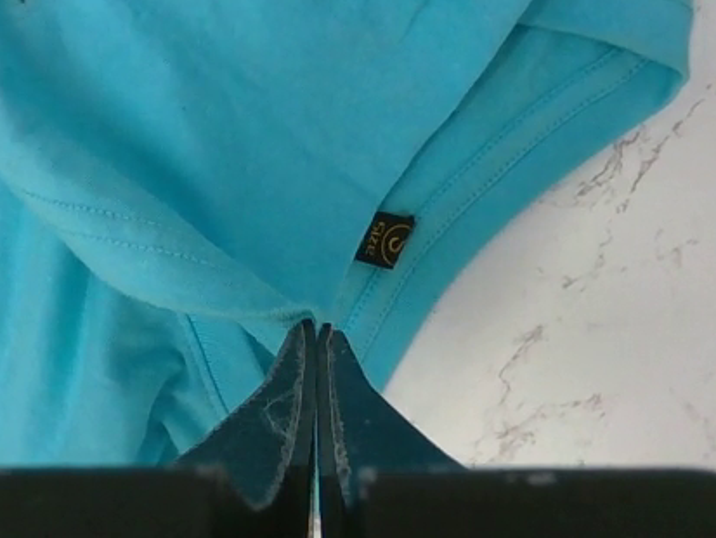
1. Which object has the greater depth, the point at (418, 453) or the point at (103, 387)?
point at (103, 387)
2. Estimate how far from the lens the point at (505, 446) is. Use centimeters. Just the number.
23
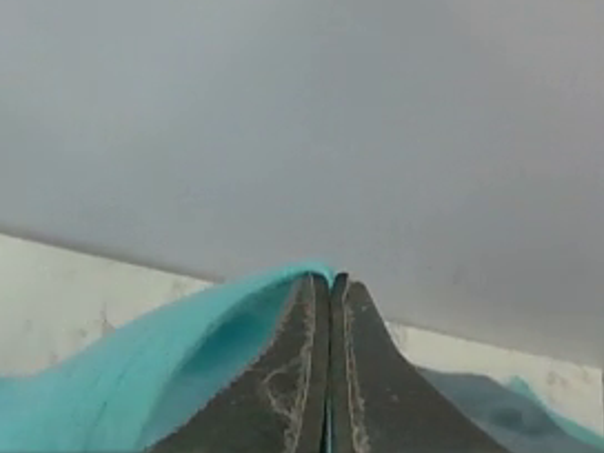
3. Estimate how far from the lens the point at (554, 116) is. Use centimeters. Just the number.
63
